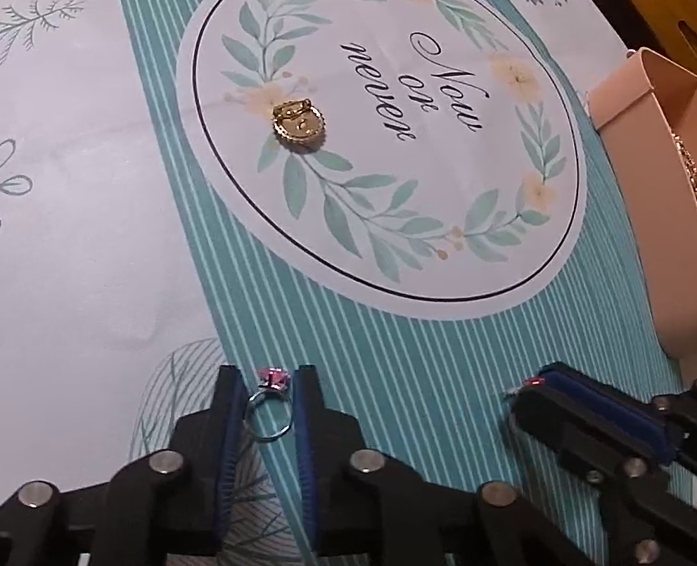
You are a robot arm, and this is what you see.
Which is nearer in depth, the spot at (7, 107) or the spot at (313, 502)?
[1] the spot at (313, 502)
[2] the spot at (7, 107)
1
How far does the camera sit from the spot at (50, 64)?
[1] 7.5 cm
[2] 12.8 cm
2
I'm checking: the spot at (468, 532) further than 9.6 cm from the camera?
[1] No
[2] Yes
1
By what amount is the spot at (385, 328) deeper than the spot at (442, 521)?
[1] 7.9 cm
[2] 12.1 cm
1
How far does the spot at (293, 541) lie from the point of view of this shot?
[1] 12.3 cm
[2] 5.6 cm
[3] 2.6 cm
1
